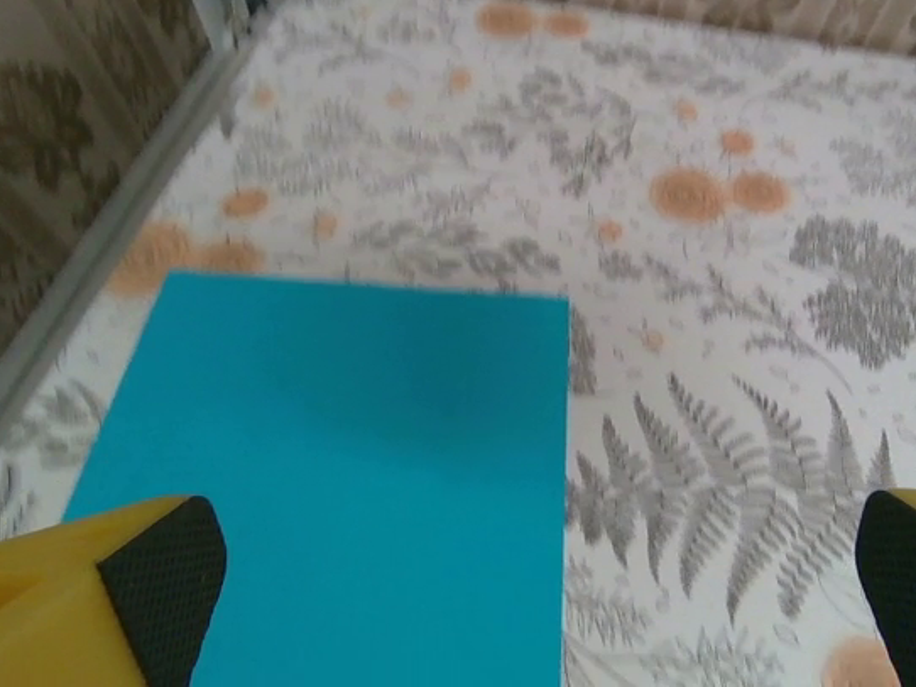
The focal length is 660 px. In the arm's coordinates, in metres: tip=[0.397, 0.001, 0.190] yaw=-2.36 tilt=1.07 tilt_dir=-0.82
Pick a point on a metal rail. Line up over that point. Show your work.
Metal rail: at (125, 222)
Where the gripper would land: (506, 658)
Offset right in the image ≈ -0.209 m
Offset up in the image ≈ 0.206 m
Image right, in the arm's axes = (cos(yaw), sin(yaw)) = (cos(-2.36), sin(-2.36)) = (-0.710, -0.704)
Image up, in the arm's axes = (-sin(yaw), cos(yaw)) = (0.704, -0.710)
Move = offset right * image right + offset up * image up = -0.209 * (-0.710, -0.704) + 0.206 * (0.704, -0.710) = (0.293, 0.001) m
Target = tip + move = (0.397, 0.001) + (0.293, 0.001) = (0.690, 0.002) m
Distance to move = sqrt(0.293^2 + 0.001^2) = 0.293 m
Already lined up (within 0.02 m)? 0.293 >= 0.02, so no
